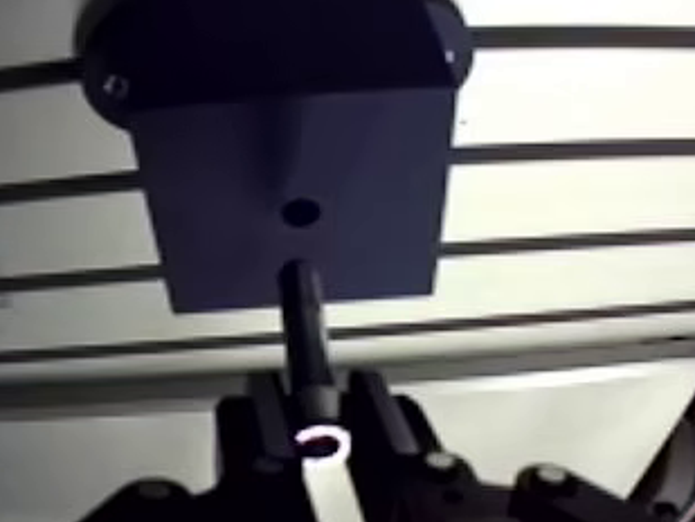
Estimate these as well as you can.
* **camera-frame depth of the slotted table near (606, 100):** 29.0 cm.
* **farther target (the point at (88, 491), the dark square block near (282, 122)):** The point at (88, 491).
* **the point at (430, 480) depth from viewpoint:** 13.7 cm.
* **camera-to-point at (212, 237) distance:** 21.6 cm.
